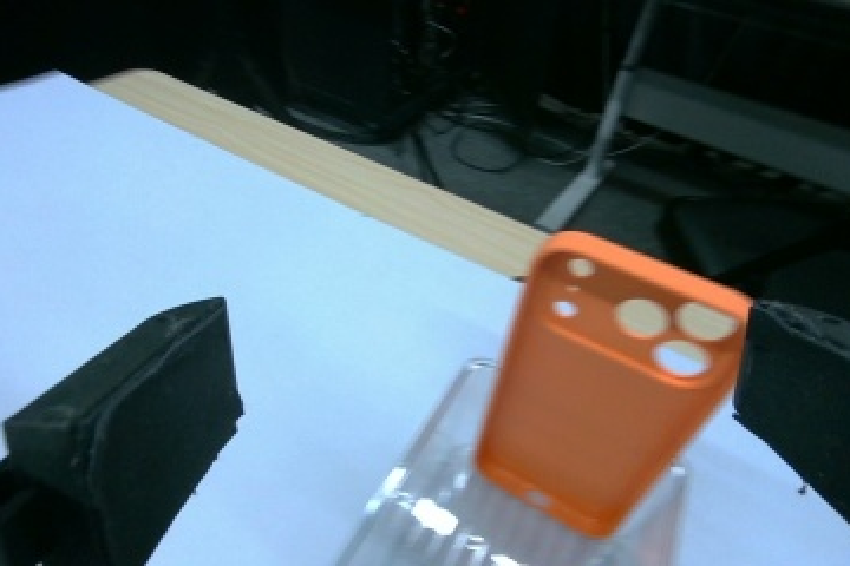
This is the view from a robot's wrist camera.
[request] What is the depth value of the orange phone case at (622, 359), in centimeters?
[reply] Depth: 18.9 cm.
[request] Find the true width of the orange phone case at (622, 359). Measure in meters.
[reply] About 0.076 m across.
